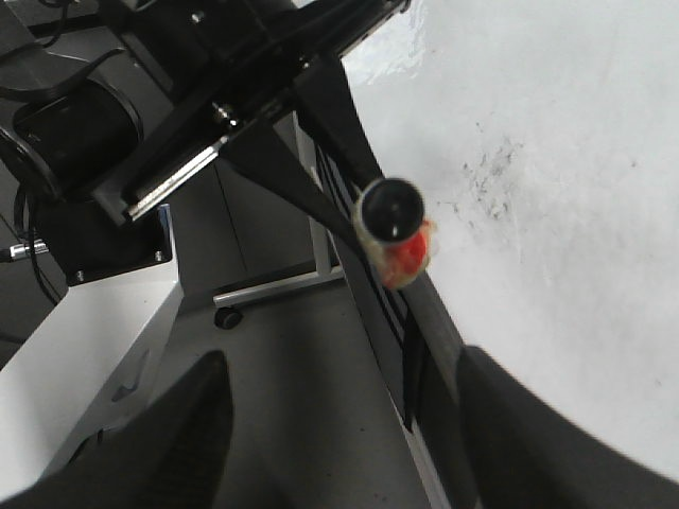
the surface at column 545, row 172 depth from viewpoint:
0.276 m
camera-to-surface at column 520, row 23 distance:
0.320 m
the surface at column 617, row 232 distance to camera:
0.237 m
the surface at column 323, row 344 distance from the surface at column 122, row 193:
1.061 m
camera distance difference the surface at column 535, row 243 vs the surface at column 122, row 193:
0.058 m
